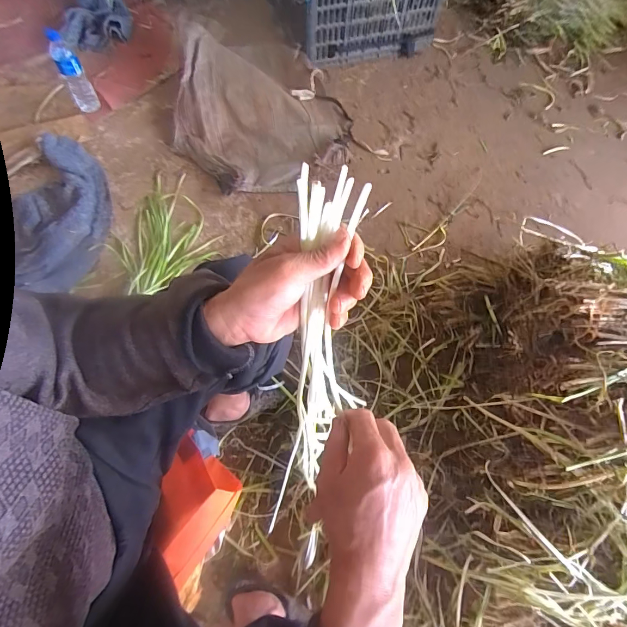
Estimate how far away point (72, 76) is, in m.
1.015
